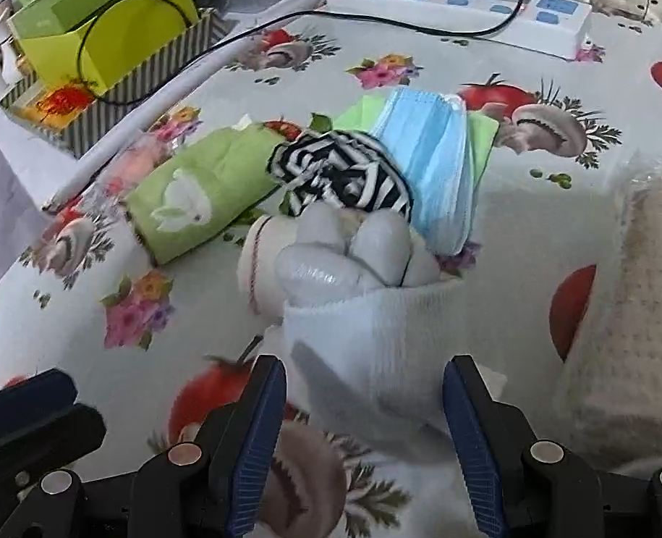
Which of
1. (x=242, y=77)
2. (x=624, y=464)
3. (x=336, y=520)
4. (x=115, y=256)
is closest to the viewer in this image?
(x=624, y=464)

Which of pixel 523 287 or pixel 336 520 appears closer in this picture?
pixel 336 520

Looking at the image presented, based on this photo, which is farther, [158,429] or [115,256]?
[115,256]

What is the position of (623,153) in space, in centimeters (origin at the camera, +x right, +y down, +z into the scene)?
(18.3, -7.2, 22.9)

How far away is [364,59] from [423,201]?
0.196 m

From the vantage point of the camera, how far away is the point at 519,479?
70mm

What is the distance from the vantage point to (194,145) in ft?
0.883

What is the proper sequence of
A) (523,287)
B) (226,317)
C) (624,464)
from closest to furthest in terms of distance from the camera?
(624,464) < (523,287) < (226,317)

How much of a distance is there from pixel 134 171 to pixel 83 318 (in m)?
0.107

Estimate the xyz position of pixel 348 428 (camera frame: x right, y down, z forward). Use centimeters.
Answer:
(0.5, 5.2, 13.9)

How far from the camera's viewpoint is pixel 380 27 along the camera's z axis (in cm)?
37.6

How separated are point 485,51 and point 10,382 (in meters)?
0.442

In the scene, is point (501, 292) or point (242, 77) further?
point (242, 77)

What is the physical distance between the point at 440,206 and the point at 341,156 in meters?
0.054

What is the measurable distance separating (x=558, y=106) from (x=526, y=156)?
63 mm

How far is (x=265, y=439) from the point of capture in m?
0.097

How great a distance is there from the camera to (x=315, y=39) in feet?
1.268

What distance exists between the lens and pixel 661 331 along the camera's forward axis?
0.112m

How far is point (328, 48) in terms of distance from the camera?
0.368 metres

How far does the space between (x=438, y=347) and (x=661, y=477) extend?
75 millimetres

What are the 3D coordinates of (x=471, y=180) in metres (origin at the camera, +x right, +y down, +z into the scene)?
(0.073, -0.046, 0.220)

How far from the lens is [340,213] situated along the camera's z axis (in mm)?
149

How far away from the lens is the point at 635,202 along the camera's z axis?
151mm
